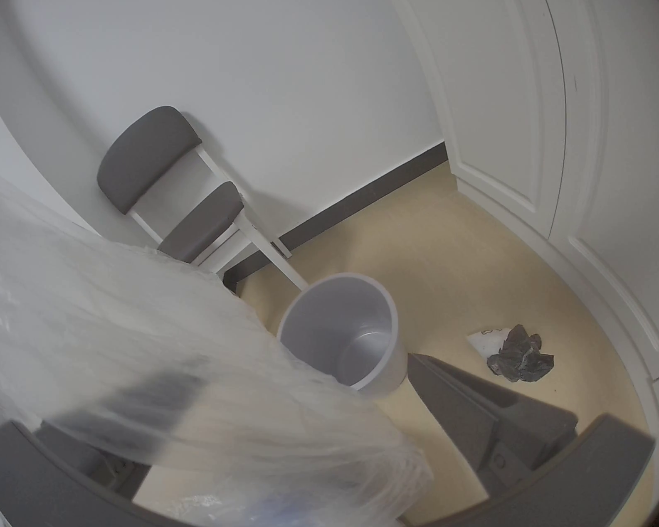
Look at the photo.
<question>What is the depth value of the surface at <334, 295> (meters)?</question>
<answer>I'd say 0.458 meters.</answer>
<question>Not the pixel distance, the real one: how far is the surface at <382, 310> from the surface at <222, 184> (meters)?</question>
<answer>About 0.627 meters, straight-line.</answer>
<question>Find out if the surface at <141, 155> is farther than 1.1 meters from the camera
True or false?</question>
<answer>False.</answer>
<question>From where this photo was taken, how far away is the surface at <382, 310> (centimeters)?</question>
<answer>Approximately 42.3 centimeters.</answer>
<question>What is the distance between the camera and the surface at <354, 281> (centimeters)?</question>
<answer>Maybe 41.5 centimeters.</answer>
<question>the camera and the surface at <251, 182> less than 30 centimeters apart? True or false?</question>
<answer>False.</answer>
